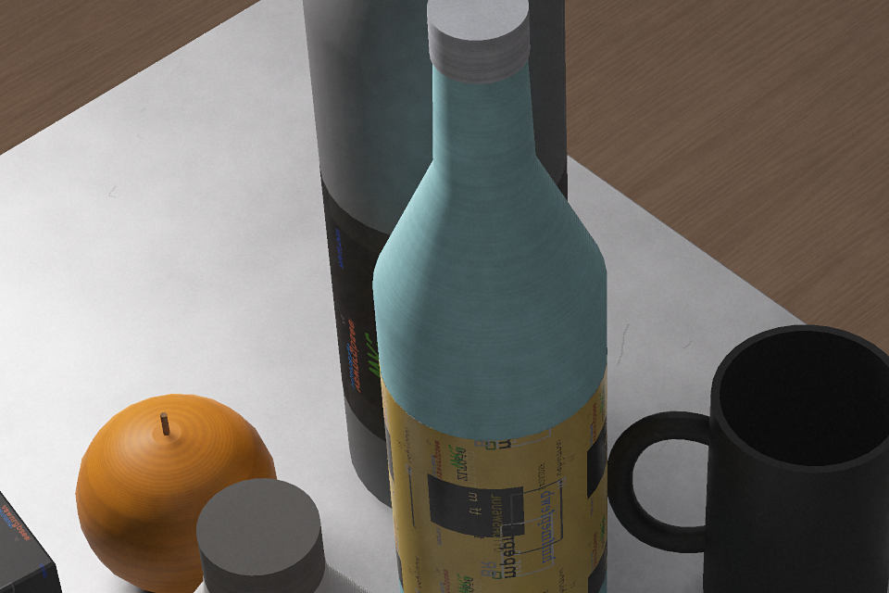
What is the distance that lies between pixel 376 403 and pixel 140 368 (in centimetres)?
14.0

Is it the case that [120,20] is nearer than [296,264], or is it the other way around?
[296,264]

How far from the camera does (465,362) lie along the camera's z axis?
86.3 centimetres

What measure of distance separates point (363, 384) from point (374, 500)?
2.58 inches

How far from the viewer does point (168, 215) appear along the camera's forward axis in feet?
3.87

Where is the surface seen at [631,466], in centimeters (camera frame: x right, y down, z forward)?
(6.7, 6.1, 98.2)

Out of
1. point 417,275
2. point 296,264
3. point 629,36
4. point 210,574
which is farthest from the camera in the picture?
point 629,36

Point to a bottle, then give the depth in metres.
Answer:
[493,338], 0.858 metres

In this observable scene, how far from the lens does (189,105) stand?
122.9cm

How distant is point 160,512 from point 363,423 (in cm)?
9.2

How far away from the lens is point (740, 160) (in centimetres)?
219.9

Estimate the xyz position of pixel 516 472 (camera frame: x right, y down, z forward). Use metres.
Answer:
(0.024, 0.058, 0.900)

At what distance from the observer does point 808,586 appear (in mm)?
972

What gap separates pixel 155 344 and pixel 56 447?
0.07 m

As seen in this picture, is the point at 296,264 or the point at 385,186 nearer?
the point at 385,186

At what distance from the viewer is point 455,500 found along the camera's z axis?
91.4 cm

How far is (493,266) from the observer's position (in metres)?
0.85

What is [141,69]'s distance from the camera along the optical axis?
230.6cm
